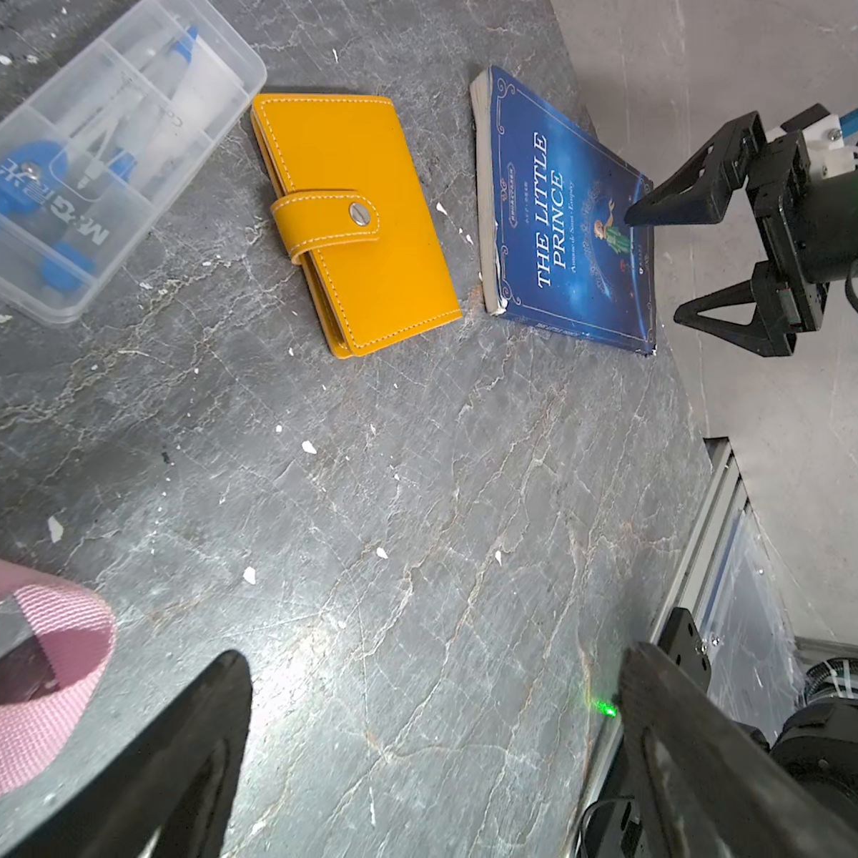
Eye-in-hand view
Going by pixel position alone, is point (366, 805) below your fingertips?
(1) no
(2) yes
(2) yes
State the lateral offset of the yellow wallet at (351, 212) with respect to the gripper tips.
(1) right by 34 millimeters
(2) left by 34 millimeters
(2) left by 34 millimeters
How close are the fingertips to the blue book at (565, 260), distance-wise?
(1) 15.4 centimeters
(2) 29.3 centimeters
(2) 29.3 centimeters
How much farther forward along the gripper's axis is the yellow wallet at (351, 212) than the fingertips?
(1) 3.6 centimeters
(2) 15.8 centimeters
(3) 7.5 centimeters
(2) 15.8 centimeters
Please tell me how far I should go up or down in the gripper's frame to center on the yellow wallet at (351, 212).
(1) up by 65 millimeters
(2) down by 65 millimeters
(1) up by 65 millimeters
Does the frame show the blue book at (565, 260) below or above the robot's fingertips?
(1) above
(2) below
(1) above
